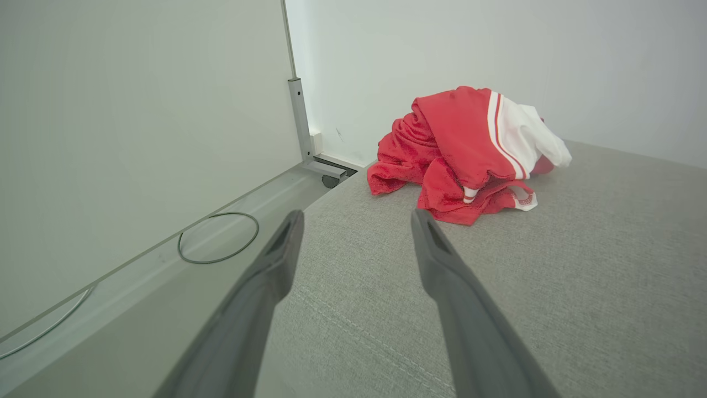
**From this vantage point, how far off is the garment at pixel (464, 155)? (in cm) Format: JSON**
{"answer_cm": 28.7}

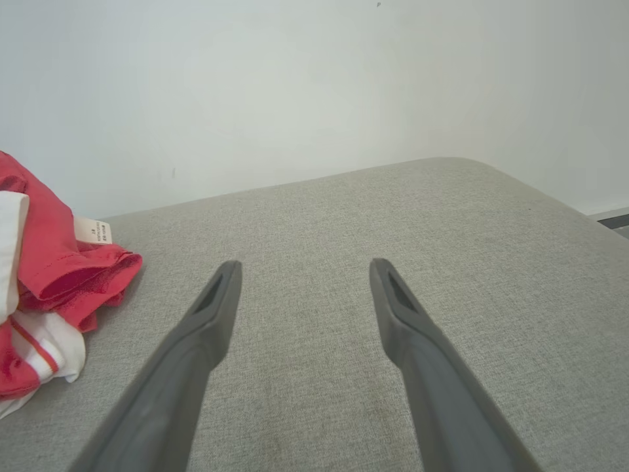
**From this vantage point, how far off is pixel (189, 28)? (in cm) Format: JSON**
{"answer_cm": 48.7}

